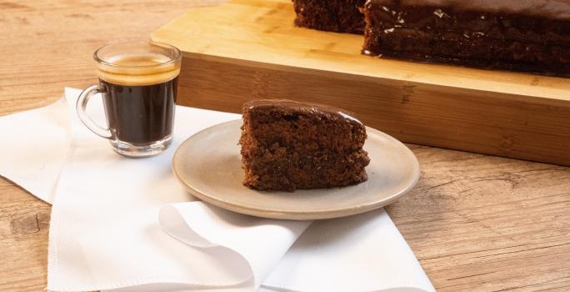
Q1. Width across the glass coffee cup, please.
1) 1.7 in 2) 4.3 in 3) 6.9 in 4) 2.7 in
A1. 4) 2.7 in

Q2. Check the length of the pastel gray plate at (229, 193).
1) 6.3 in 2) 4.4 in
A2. 1) 6.3 in

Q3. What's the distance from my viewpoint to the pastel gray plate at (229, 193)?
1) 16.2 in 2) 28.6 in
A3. 2) 28.6 in

